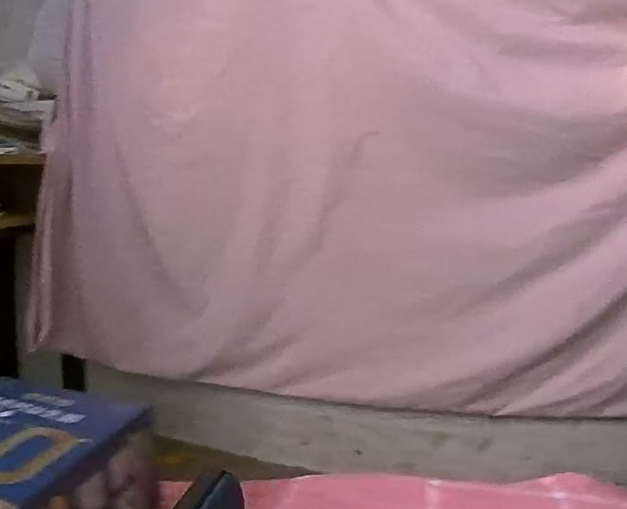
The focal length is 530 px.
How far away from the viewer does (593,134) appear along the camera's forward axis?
3.229ft

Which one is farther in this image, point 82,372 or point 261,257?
point 82,372

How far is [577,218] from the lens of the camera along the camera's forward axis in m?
1.011

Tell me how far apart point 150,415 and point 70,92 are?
42.57 inches

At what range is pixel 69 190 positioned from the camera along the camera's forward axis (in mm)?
1169

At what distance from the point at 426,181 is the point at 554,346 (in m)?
0.446

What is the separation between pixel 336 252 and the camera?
3.713 ft

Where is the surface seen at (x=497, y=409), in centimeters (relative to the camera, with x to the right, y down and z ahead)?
(40.1, 34.3, 108.7)

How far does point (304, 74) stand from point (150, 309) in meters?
0.629

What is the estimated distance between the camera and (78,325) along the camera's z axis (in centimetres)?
121.9

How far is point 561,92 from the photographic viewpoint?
99.9 cm

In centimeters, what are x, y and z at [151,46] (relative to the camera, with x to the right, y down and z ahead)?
(-40.9, -49.3, 116.4)

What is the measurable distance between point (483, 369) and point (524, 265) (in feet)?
0.790

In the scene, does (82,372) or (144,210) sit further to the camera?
(82,372)

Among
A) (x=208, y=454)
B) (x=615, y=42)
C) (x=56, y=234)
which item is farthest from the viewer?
(x=208, y=454)

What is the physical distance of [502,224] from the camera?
1053 mm

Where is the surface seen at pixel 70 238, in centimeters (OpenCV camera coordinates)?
(-58.8, -5.2, 117.7)

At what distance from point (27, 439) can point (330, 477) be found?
0.758ft

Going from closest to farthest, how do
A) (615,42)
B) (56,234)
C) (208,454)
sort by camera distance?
(615,42) < (56,234) < (208,454)

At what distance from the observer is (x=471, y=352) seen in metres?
1.079

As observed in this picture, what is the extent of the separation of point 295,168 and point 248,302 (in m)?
0.304

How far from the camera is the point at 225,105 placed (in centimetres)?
115.0

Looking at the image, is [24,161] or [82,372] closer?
[24,161]
